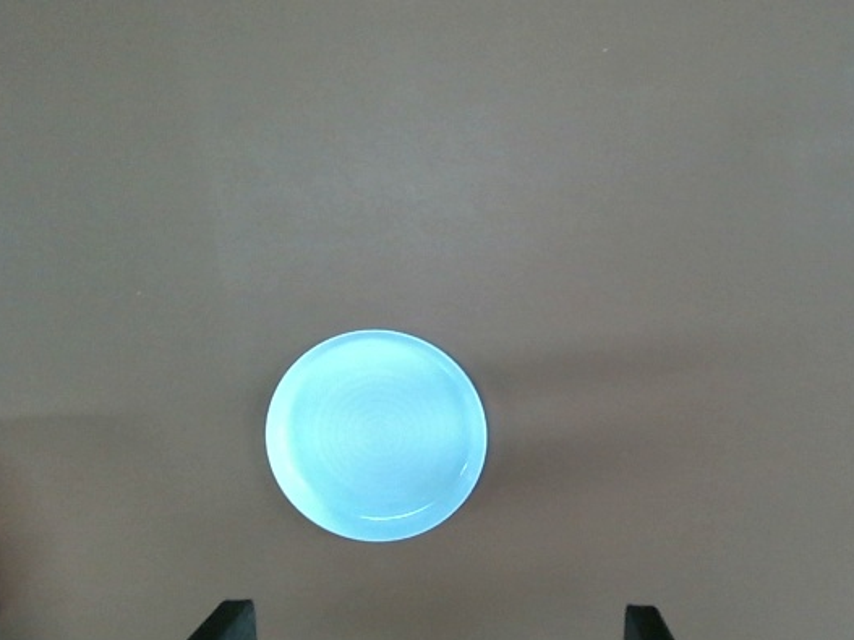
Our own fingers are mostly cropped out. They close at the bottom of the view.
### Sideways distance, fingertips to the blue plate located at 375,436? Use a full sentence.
Taken left-right from the claw, the blue plate located at 375,436 is located 8.4 centimetres left.

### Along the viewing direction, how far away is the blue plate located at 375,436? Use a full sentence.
From the look of it, the blue plate located at 375,436 is 54.5 centimetres from the camera.

